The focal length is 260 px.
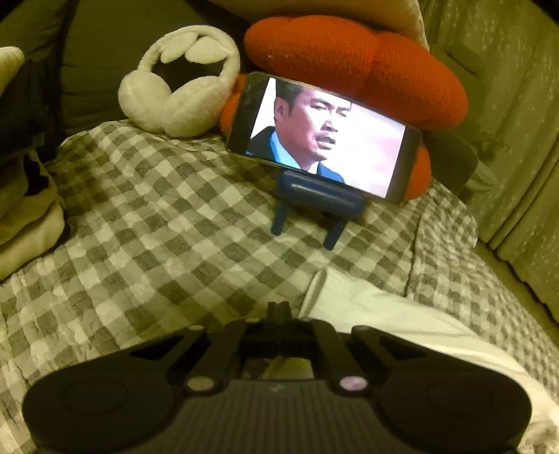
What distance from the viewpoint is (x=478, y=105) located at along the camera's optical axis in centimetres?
103.7

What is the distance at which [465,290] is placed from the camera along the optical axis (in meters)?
0.224

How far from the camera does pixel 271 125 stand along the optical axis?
194 millimetres

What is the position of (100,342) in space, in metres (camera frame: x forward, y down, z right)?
(0.124, 0.057, -0.106)

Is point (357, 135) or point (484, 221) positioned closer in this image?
point (357, 135)

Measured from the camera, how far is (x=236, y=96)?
0.294 m

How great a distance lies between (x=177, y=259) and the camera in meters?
0.183

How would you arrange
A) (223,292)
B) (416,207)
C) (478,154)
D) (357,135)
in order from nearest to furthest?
1. (223,292)
2. (357,135)
3. (416,207)
4. (478,154)

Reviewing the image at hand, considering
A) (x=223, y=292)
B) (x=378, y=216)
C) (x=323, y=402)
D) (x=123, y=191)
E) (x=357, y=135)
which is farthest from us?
(x=378, y=216)

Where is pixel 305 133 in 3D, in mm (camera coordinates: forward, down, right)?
(196, -91, 23)

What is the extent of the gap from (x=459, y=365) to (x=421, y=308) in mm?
134

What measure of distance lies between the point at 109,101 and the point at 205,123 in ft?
0.547

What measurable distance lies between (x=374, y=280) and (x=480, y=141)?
5.435 feet

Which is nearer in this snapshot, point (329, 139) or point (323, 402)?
point (323, 402)

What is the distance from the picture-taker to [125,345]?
128mm

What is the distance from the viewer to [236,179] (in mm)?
258

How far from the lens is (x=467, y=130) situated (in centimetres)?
109.8

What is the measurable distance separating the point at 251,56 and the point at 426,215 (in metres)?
0.347

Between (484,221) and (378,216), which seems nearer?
(378,216)

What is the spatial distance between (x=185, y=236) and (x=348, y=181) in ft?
0.457

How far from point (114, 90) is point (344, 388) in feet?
1.404

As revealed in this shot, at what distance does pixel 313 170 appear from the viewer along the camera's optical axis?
20.4 cm

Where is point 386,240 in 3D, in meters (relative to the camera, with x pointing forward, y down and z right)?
(0.267, -0.007, 0.119)
